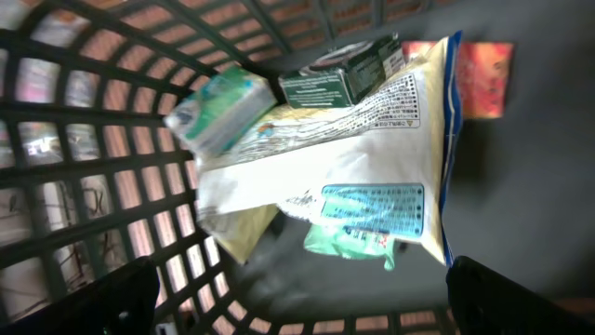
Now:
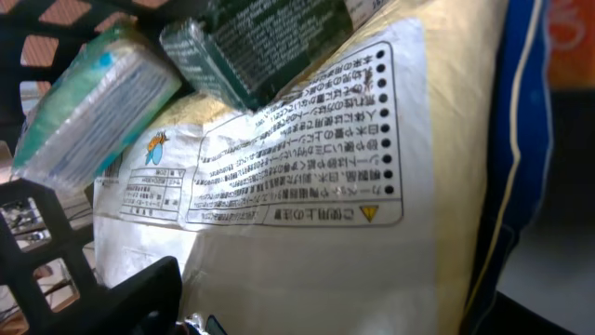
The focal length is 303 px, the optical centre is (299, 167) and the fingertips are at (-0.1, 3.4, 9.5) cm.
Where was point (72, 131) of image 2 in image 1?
[223, 121]
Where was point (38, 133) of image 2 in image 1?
[205, 120]
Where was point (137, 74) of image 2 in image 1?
[262, 93]
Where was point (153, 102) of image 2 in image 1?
[263, 109]
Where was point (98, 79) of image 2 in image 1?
[243, 93]
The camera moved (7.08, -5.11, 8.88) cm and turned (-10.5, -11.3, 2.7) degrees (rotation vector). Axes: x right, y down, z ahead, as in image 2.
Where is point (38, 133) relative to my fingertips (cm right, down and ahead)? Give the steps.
Match in image 1: (205, 120)
Lens distortion: small
Without the rotation = (205, 120) rotated by (10.5, 11.3, -2.7) degrees = (262, 67)
Shift in x = 262 − 38 = 224 px
Pixels from centre = 262 − 299 = -37 px
Depth = (focal length × move right − pixels from centre × move ahead) ÷ shift = (303 × 7.08 − (-37) × 8.88) ÷ 224 = (2145.24 − (-328.56)) ÷ 224 = 2473.8 ÷ 224 = 11.0 cm
Right of the camera = (x − centre x) × depth ÷ focal length = (38 − 299) × 11.0 ÷ 303 = -9.5 cm
Down from the camera = (y − centre y) × depth ÷ focal length = (133 − 167) × 11.0 ÷ 303 = -1.2 cm
Offset = (right, down, depth) − fingertips = (-9.5, -1.2, 11.0) − (-0.1, 3.4, 9.5) = (-9.4, -4.6, 1.5) cm
Between the fingers? no
